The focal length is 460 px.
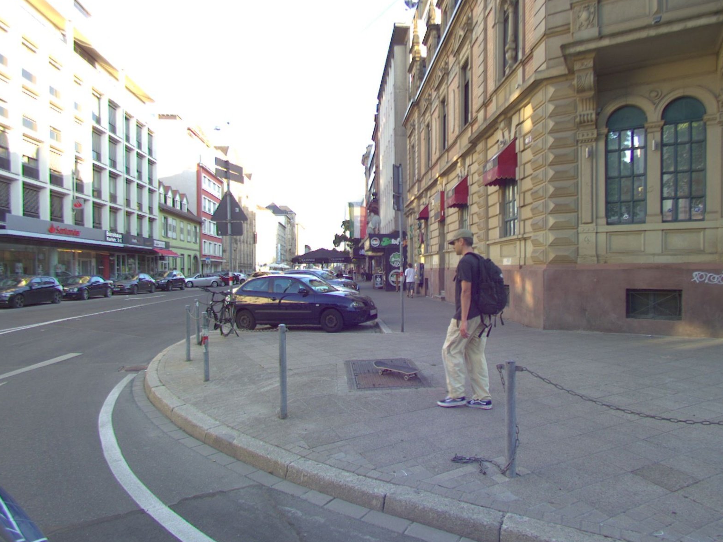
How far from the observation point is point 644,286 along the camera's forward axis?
8487 millimetres

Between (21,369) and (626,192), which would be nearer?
(21,369)

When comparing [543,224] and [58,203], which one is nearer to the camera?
[543,224]

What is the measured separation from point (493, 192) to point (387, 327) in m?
5.00

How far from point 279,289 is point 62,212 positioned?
28343mm

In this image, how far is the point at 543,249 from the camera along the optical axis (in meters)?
9.60

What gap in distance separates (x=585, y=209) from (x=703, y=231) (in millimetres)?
1950

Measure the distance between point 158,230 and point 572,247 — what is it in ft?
157

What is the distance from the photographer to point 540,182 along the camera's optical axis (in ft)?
31.8

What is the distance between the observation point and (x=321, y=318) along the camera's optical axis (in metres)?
11.2

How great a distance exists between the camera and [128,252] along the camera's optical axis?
138ft

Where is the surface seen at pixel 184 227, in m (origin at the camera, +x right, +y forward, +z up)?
(-21.79, 57.07, 5.28)

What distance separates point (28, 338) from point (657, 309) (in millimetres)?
14025

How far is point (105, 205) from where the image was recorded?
1497 inches

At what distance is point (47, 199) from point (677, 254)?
1357 inches

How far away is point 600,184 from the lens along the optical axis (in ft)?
29.3

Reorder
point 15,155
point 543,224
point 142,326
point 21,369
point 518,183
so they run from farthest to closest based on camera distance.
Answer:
point 15,155 > point 142,326 > point 518,183 > point 543,224 > point 21,369

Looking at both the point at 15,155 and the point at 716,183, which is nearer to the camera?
the point at 716,183

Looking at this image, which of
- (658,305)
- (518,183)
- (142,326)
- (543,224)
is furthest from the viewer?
(142,326)

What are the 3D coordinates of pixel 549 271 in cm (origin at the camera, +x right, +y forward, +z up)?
(380, 930, 0)

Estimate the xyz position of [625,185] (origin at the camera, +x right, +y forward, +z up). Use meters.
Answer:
(5.10, 8.84, 1.59)

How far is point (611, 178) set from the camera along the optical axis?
8.90 m

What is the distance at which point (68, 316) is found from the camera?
17.1 metres
